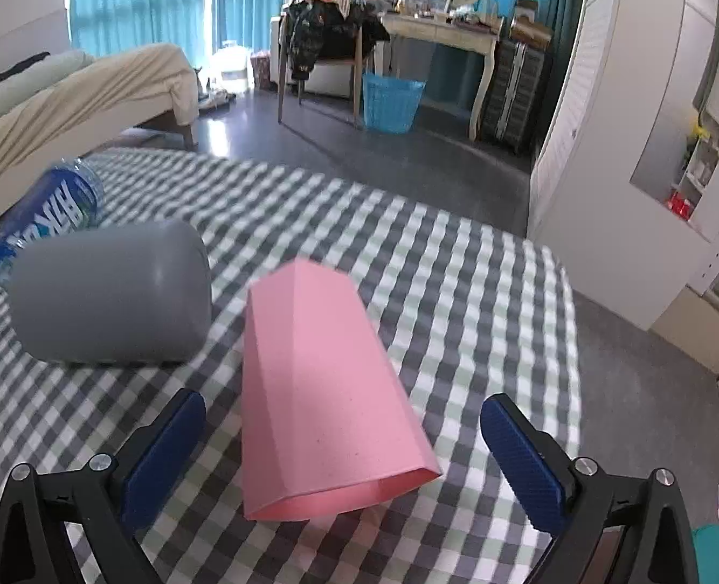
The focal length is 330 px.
Prompt: What distance is point 116,205 from the camera at?
Response: 9.5 inches

Prompt: Report the depth difference of point 447,114 with respect to point 458,324.
Response: 76.3 inches

Prompt: When you look at this picture and think about how far things are from the camera, which would you say is nearer, point 331,506 or point 358,110?
Response: Point 331,506

